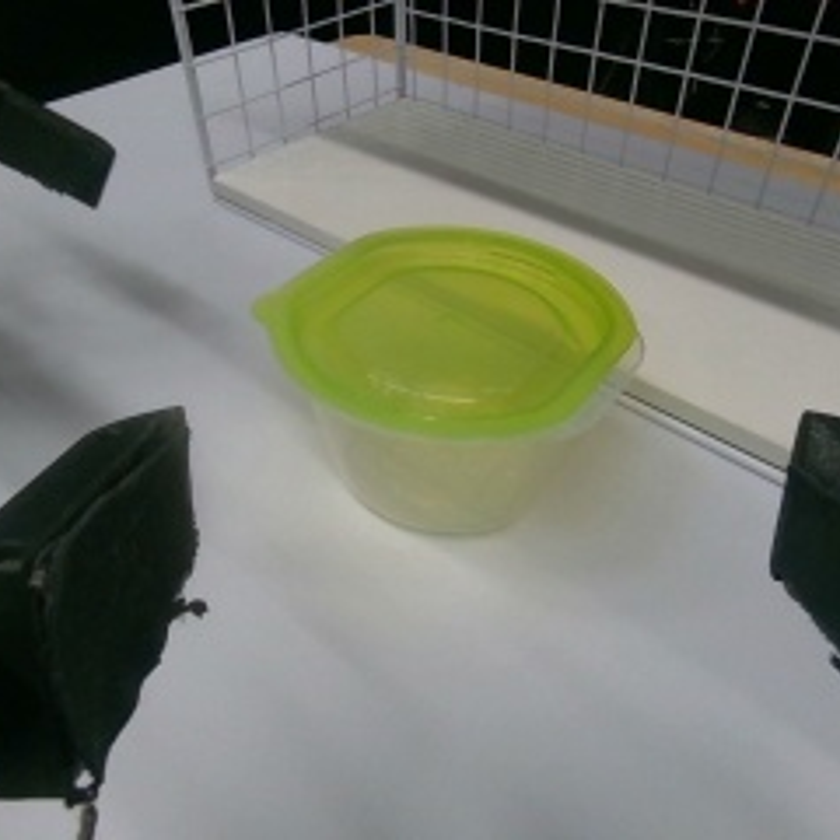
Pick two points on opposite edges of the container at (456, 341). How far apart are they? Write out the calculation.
True span ~ 10.1 cm
Opposite edges: (400, 229), (536, 494)
Span in the image = sqrt((536 - 400)**2 + (494 - 229)**2) = 298 px
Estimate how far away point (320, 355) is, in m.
0.219
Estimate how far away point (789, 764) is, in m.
0.190
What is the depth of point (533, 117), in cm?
48.0
